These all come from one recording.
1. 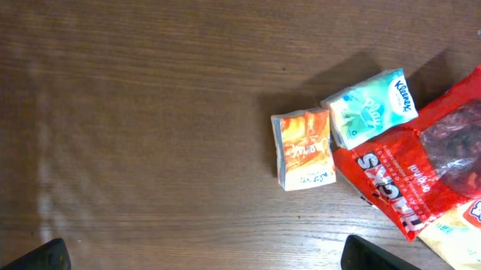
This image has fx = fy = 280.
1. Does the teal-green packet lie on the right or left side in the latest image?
Right
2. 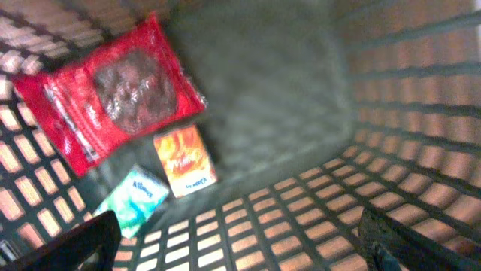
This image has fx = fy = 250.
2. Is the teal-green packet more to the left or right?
Left
